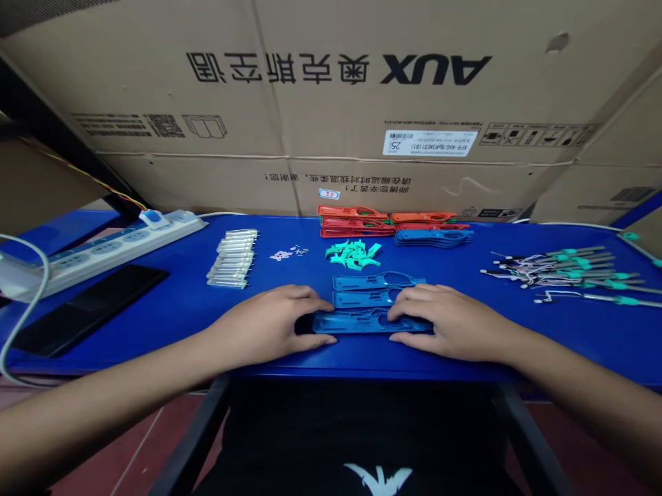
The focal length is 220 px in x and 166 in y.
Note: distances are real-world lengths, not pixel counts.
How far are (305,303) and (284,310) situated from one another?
0.029 m

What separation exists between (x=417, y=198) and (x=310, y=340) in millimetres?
402

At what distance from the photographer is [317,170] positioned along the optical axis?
423 mm

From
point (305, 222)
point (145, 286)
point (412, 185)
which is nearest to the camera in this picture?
point (145, 286)

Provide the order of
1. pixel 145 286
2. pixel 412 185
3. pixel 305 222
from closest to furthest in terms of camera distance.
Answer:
pixel 145 286, pixel 412 185, pixel 305 222

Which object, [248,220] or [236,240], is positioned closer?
[236,240]

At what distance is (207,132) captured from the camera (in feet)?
1.240

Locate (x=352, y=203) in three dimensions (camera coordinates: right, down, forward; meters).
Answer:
(0.049, -0.129, 0.476)

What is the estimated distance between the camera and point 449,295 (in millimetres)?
246

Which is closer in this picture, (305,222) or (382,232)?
(382,232)

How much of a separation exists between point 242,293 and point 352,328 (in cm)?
18.2

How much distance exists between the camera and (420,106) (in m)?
0.309

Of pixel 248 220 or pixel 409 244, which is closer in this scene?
pixel 409 244

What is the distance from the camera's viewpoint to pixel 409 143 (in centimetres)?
35.4

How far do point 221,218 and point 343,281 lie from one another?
0.353 m

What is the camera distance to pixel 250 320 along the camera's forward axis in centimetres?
21.9

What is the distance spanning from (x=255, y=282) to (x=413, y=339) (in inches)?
9.99

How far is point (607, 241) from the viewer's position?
0.427 m

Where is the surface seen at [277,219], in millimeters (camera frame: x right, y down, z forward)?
(-122, -88, 520)

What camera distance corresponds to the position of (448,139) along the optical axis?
0.342 m

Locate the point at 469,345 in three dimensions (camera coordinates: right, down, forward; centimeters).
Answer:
(13.5, 12.6, 20.5)

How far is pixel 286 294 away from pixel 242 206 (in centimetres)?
36.6

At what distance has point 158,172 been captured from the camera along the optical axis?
0.472m
